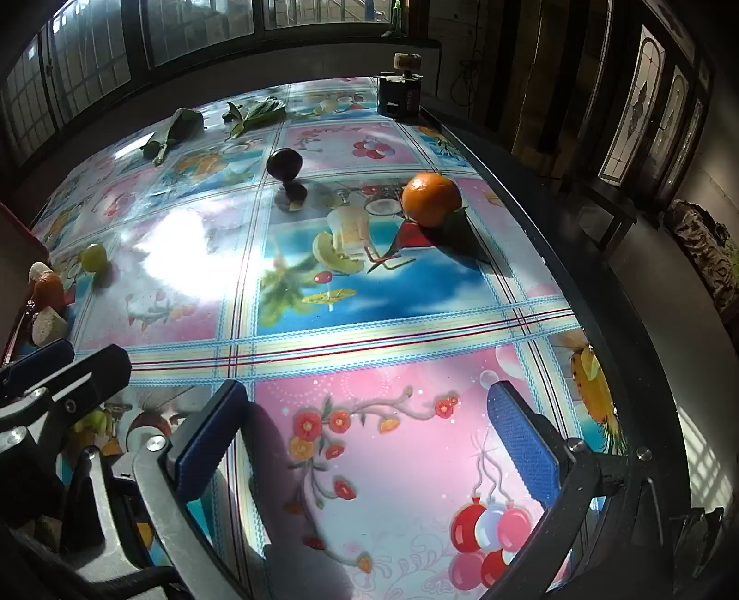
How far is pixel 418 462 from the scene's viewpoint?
3.75 inches

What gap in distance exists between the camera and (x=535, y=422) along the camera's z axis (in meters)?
0.074

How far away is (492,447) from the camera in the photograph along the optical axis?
97 mm

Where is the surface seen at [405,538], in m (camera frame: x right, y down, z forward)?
(0.014, 0.086, 0.077)

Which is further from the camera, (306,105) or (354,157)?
(306,105)

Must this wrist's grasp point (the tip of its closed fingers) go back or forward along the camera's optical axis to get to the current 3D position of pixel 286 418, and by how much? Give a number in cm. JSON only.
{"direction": "back", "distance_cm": 2.4}

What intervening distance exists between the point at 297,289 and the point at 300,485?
9.4cm

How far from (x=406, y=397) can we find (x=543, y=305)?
0.313ft

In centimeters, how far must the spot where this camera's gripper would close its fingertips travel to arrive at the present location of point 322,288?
5.2

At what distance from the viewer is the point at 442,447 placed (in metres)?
0.098

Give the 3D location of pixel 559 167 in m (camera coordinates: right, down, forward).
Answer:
(1.006, -0.716, 1.103)

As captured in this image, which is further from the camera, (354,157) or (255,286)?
(354,157)

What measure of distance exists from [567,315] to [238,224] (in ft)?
0.711

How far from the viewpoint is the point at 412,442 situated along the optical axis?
100mm

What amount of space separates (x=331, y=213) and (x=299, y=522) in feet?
0.567

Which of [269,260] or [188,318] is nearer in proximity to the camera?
[188,318]

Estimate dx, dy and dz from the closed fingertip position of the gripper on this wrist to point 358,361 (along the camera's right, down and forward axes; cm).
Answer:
(-0.5, -1.2, -0.9)

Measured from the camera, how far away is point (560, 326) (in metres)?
0.129

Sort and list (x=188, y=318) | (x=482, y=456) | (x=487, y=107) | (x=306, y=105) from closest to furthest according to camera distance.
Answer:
(x=482, y=456) < (x=188, y=318) < (x=306, y=105) < (x=487, y=107)

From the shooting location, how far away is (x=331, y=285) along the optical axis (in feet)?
0.476

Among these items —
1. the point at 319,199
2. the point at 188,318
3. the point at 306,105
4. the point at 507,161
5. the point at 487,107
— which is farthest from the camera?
the point at 487,107

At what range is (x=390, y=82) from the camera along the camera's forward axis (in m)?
0.270

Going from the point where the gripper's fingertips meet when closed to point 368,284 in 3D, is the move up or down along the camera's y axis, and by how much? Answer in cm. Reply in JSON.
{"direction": "up", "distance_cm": 4.7}

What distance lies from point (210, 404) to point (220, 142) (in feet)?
1.082

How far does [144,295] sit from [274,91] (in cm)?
42.2

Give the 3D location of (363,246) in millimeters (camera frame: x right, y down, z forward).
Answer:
(-1, -33, 161)

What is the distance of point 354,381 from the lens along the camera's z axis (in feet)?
0.378
